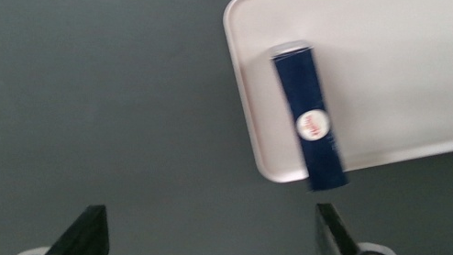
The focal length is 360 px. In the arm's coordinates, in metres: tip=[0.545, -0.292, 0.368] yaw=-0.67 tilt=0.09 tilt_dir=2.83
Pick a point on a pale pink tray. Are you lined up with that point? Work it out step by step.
Pale pink tray: pixel (415, 40)
Going straight down, the gripper lands at: (244, 85)
Error right in the image ≈ 0.212 m
Error up in the image ≈ 0.053 m
Image right, in the arm's axes = (cos(yaw), sin(yaw)) = (cos(-0.67), sin(-0.67)) = (0.784, -0.621)
Image up, in the arm's axes = (-sin(yaw), cos(yaw)) = (0.621, 0.784)
Move = error right × image right + error up × image up = 0.212 × (0.784, -0.621) + 0.053 × (0.621, 0.784) = (0.199, -0.090) m
Goal = tip + move = (0.545, -0.292) + (0.199, -0.090) = (0.744, -0.382) m
Length of the move = √(0.199² + (-0.090)²) = 0.218 m
Lined up (within 0.02 m)? 0.218 ≥ 0.02, so no
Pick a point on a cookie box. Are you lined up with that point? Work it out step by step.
Cookie box: pixel (308, 116)
Going straight down, the gripper lands at: (244, 85)
Error right in the image ≈ 0.073 m
Error up in the image ≈ -0.021 m
Image right, in the arm's axes = (cos(yaw), sin(yaw)) = (cos(-0.67), sin(-0.67)) = (0.784, -0.621)
Image up, in the arm's axes = (-sin(yaw), cos(yaw)) = (0.621, 0.784)
Move = error right × image right + error up × image up = 0.073 × (0.784, -0.621) + (-0.021) × (0.621, 0.784) = (0.044, -0.062) m
Goal = tip + move = (0.545, -0.292) + (0.044, -0.062) = (0.589, -0.354) m
Length of the move = √(0.044² + (-0.062)²) = 0.076 m
Lined up (within 0.02 m)? 0.076 ≥ 0.02, so no
